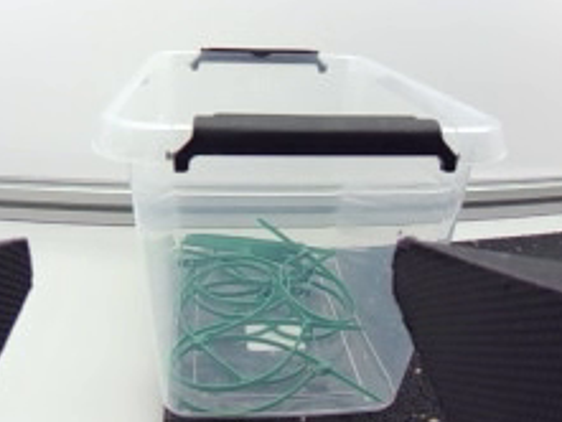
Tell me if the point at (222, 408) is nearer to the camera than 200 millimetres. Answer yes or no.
no

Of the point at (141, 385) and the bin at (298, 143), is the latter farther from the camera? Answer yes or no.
no

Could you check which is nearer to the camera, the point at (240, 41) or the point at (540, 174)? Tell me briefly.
The point at (240, 41) sits closer.

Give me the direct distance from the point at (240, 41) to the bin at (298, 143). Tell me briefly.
About 393 millimetres, straight-line.

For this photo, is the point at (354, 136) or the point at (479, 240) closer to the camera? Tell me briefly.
The point at (354, 136) is nearer.

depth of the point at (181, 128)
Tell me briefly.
The camera is 226 millimetres from the point at (181, 128).

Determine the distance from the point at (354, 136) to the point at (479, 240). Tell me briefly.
About 402 millimetres, straight-line.

